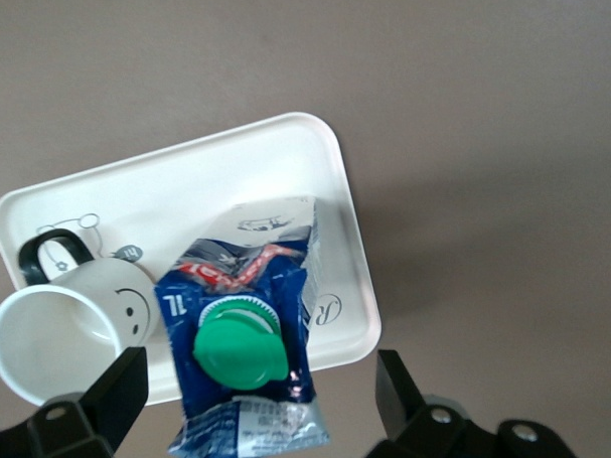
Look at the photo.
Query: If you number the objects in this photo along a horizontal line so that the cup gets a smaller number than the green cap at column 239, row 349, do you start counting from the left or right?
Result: left
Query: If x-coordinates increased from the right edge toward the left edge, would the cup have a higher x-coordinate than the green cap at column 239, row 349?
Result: yes
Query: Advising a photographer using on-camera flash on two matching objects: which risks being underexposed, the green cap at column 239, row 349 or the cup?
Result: the cup
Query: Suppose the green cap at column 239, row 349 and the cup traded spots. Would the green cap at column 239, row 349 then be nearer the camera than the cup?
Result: no
